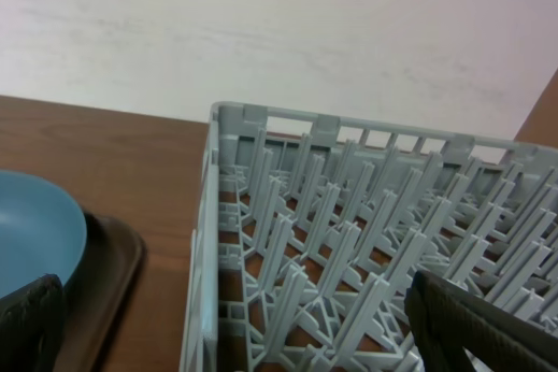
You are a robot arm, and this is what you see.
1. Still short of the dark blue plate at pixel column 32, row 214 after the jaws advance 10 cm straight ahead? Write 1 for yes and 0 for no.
1
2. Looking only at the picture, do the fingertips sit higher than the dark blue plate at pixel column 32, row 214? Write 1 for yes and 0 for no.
0
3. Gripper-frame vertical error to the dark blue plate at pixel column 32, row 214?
down: 9.3 cm
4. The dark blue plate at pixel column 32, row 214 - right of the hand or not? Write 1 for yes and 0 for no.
0
